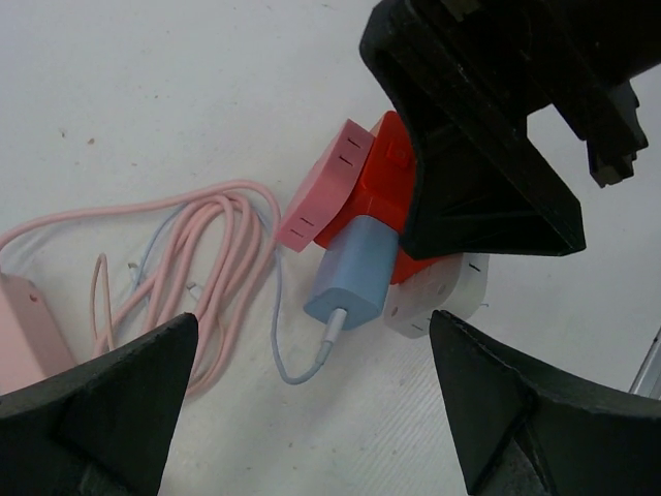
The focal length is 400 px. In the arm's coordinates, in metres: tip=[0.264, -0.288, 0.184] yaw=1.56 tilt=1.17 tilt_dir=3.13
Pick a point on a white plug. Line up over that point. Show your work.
White plug: at (450, 284)
Going straight down, the gripper lands at: (317, 330)
Error right in the picture ~ 0.061 m
Error up in the picture ~ 0.021 m
Picture right, in the arm's axes = (cos(yaw), sin(yaw)) = (cos(1.56), sin(1.56)) = (0.011, 1.000)
Picture up, in the arm's axes = (-sin(yaw), cos(yaw)) = (-1.000, 0.011)
Move = error right * picture right + error up * picture up = 0.061 * (0.011, 1.000) + 0.021 * (-1.000, 0.011) = (-0.020, 0.061) m
Target = tip + move = (0.264, -0.288) + (-0.020, 0.061) = (0.244, -0.227) m
Length of the move = sqrt((-0.020)**2 + 0.061**2) = 0.064 m
Already lined up (within 0.02 m)? 0.064 >= 0.02, so no
